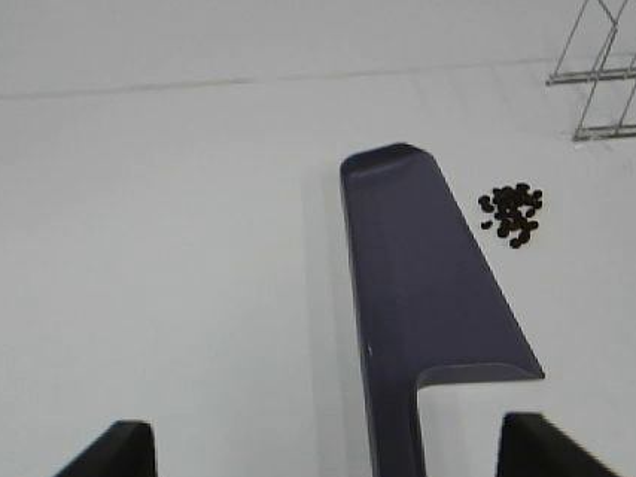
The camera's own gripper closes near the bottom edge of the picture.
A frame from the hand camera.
<question>Depth to the dustpan at [431, 278], please. Report lengths in centimetres. Reply in plain English.</question>
<answer>Roughly 50.3 centimetres from the viewpoint.</answer>
<question>Should the end effector go left or right so it's aligned with the dustpan at [431, 278]? Reply in plain English.</question>
<answer>Right, judging by the image.</answer>
